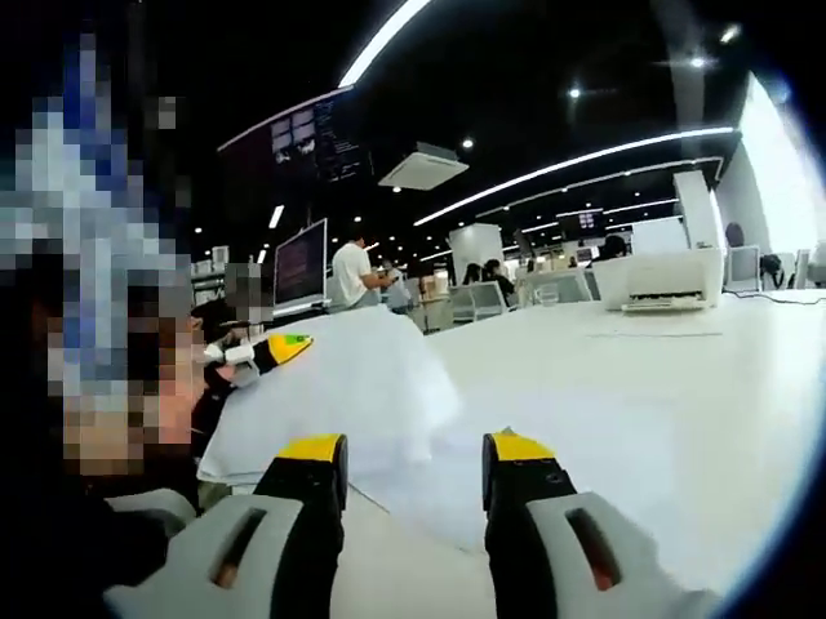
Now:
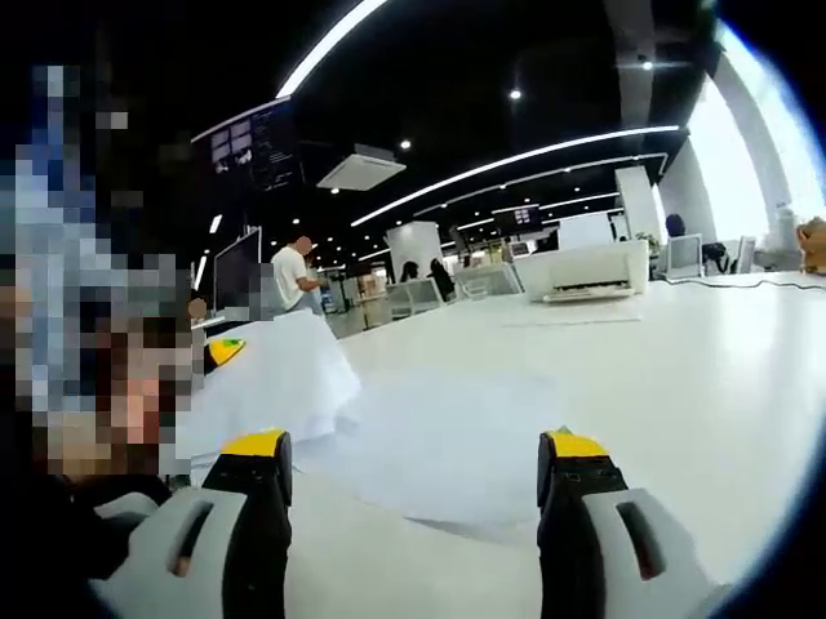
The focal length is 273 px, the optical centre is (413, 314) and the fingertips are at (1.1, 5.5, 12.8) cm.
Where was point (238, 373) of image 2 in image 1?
[301, 373]
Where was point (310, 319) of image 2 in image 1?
[386, 314]
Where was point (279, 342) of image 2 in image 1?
[351, 338]
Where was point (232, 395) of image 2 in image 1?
[293, 400]
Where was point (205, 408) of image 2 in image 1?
[258, 413]
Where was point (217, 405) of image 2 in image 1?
[273, 411]
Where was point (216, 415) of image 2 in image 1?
[270, 423]
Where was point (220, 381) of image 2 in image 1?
[279, 381]
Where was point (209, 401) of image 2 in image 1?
[266, 405]
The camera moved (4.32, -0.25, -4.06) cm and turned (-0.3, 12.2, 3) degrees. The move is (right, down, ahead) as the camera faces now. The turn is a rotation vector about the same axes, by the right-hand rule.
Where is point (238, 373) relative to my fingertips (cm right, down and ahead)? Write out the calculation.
In image 1: (301, 373)
Lens distortion: too large to triangulate
Estimated depth ~ 25.3 cm
Right of the camera ~ -19.5 cm
Down from the camera ~ 6.6 cm
Offset = (right, down, depth) - fingertips = (-19.5, 6.6, 25.3) - (1.1, 5.5, 12.8) = (-20.6, 1.1, 12.5) cm
Would closing now pinch that exact spot? no
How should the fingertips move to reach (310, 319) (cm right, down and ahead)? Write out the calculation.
In image 1: (386, 314)
Lens distortion: too large to triangulate
Estimated depth ~ 34.3 cm
Right of the camera ~ -13.7 cm
Down from the camera ~ 0.7 cm
Offset = (right, down, depth) - fingertips = (-13.7, 0.7, 34.3) - (1.1, 5.5, 12.8) = (-14.8, -4.8, 21.5) cm
Would closing now pinch that exact spot? no
